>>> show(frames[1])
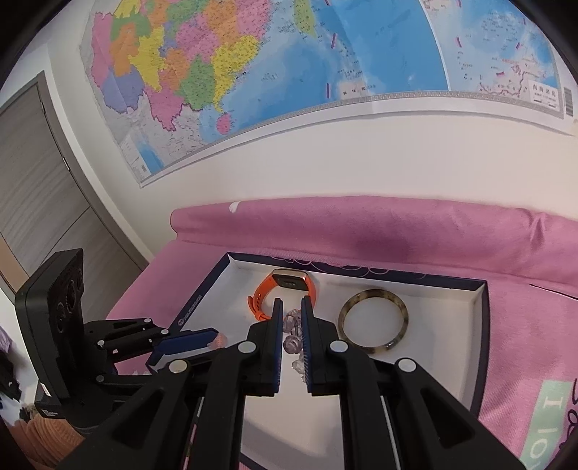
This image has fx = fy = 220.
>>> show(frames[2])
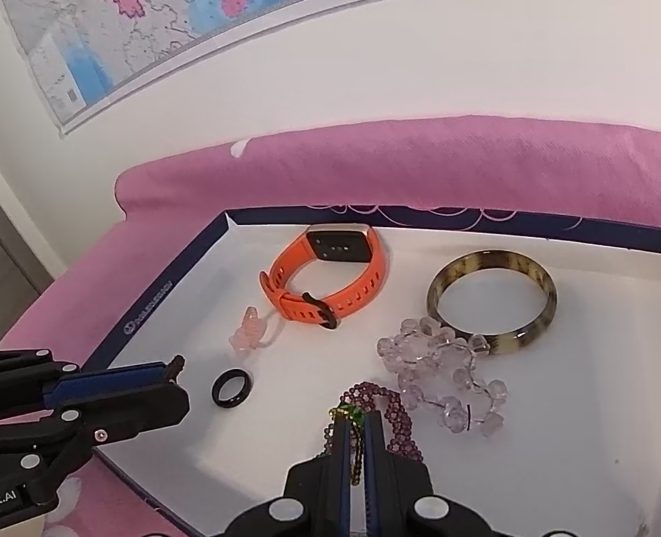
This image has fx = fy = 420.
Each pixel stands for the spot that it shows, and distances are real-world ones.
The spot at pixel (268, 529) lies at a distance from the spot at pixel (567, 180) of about 24.9cm.
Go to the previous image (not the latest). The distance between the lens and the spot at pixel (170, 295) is 32.4cm.
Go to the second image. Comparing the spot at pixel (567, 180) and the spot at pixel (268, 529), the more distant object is the spot at pixel (567, 180).
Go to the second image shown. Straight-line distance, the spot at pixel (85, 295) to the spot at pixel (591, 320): 42.1cm.
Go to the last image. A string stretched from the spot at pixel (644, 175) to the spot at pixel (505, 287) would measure 11.8cm.
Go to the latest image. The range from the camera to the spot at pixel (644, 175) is 19.4cm.
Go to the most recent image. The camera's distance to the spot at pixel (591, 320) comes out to 16.1cm.
